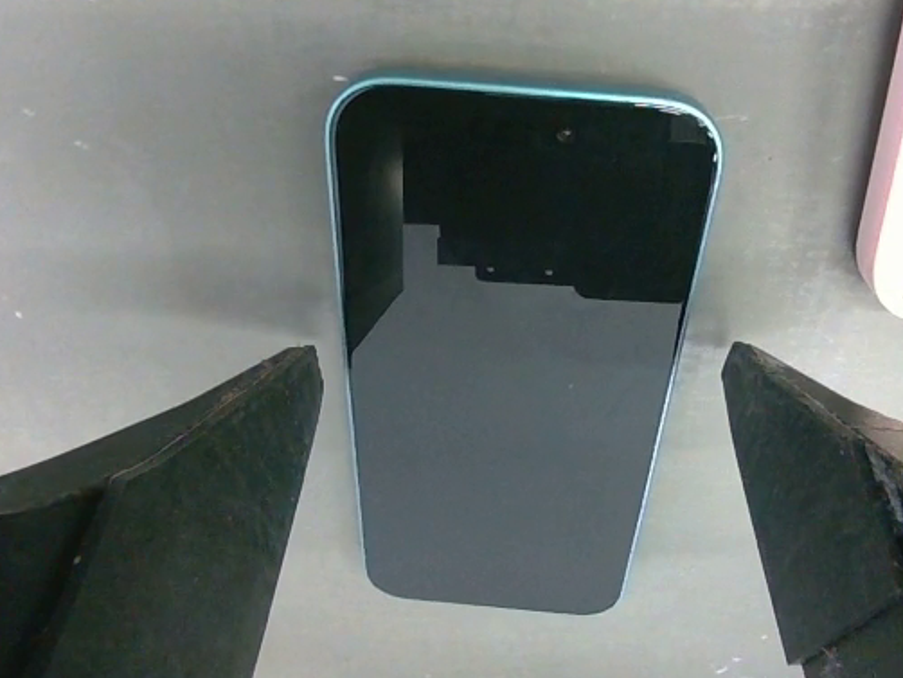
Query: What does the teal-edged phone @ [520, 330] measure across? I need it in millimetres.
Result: 72
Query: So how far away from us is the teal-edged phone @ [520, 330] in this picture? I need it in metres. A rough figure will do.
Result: 0.15
